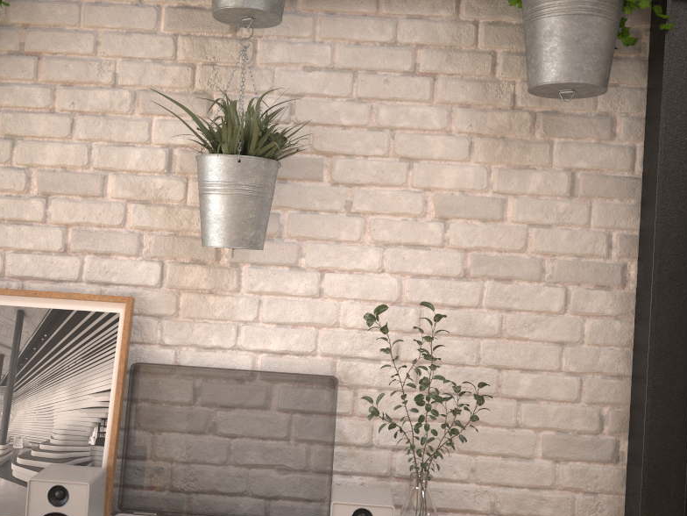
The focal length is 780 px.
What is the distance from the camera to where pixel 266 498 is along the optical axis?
190 cm

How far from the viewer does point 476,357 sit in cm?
193

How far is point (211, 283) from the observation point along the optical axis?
1.93 m

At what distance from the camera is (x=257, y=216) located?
1701mm

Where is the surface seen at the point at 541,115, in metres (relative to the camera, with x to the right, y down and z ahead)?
(0.49, -0.35, 1.92)

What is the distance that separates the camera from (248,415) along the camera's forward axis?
191 cm

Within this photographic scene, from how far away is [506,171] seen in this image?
1.92 m

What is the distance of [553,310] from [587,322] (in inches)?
3.5

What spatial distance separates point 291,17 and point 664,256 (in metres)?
1.08

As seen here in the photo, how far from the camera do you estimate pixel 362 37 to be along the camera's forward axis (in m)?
1.92

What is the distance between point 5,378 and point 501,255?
124 centimetres

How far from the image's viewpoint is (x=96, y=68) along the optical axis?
1.93 metres

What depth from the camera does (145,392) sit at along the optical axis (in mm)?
1918

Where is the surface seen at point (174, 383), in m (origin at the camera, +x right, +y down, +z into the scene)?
(-0.42, 0.31, 1.92)

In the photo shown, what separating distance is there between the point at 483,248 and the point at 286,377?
58 centimetres

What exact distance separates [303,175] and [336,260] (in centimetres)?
22

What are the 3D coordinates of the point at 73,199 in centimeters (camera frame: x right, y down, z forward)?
(-68, -15, 193)

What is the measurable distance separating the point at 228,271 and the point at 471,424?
27.9 inches
